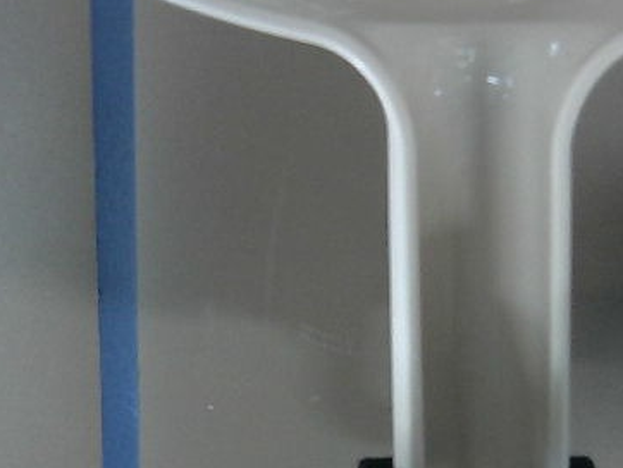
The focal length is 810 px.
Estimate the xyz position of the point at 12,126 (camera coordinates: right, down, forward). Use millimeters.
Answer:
(-71, -26, 209)

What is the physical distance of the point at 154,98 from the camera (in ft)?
0.671

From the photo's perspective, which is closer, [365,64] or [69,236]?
[365,64]

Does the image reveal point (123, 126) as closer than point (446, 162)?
No

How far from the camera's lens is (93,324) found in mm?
220

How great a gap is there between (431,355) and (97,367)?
10.9cm

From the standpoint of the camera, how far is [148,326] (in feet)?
0.717

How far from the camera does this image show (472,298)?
0.493 feet

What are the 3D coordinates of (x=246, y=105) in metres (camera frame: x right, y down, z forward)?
(-0.015, -0.031, 0.203)

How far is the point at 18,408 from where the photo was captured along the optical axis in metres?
0.227

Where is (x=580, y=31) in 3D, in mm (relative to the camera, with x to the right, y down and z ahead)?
(50, -38, 148)

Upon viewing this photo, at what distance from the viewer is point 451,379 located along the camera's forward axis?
150mm

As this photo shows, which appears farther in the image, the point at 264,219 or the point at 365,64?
the point at 264,219

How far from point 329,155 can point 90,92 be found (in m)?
0.059

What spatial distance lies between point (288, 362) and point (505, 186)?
0.300ft

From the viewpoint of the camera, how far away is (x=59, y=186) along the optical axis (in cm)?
21.2

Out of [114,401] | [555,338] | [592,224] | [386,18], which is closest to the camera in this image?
[555,338]

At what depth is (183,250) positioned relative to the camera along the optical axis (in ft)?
0.699

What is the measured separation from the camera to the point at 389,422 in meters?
0.221

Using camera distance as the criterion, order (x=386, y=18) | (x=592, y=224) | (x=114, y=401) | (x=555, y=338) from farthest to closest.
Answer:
1. (x=114, y=401)
2. (x=592, y=224)
3. (x=386, y=18)
4. (x=555, y=338)

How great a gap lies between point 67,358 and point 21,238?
0.111 ft

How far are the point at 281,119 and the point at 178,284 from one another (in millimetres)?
51

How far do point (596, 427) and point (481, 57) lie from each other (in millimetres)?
117
